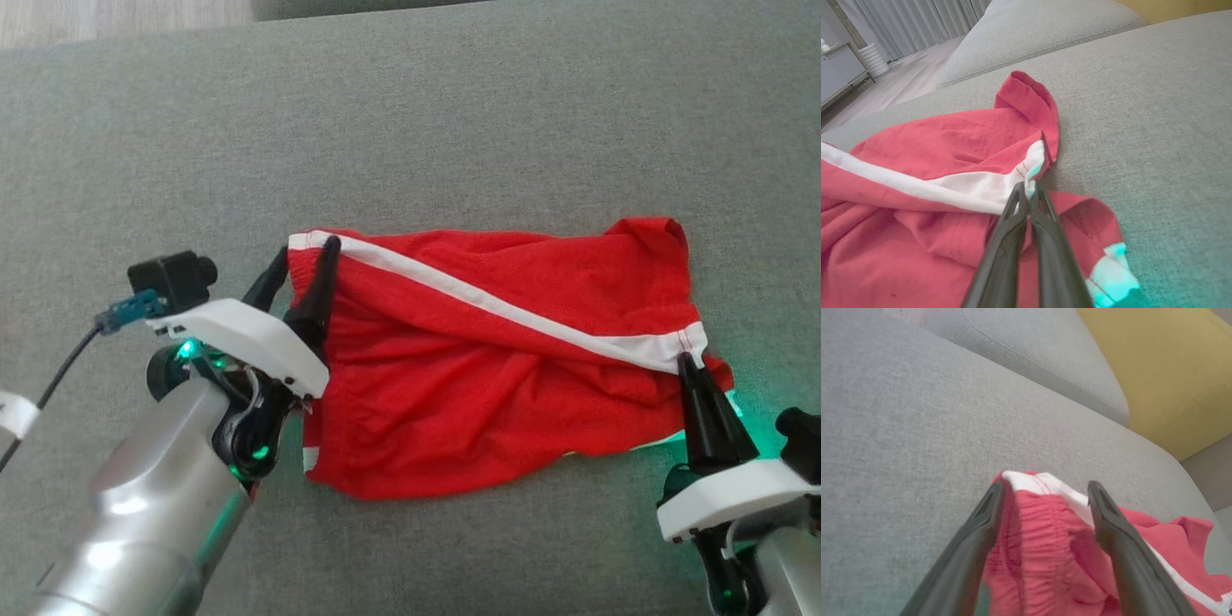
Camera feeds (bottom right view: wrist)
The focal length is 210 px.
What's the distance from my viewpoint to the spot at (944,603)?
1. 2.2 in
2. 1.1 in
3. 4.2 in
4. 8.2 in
1
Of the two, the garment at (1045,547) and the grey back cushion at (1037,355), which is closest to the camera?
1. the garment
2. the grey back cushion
1
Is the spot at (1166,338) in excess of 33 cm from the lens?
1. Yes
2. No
1
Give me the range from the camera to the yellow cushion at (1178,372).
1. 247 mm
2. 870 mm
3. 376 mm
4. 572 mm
4
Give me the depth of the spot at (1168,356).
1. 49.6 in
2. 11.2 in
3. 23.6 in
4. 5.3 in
3
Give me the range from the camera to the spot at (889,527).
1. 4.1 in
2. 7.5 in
1
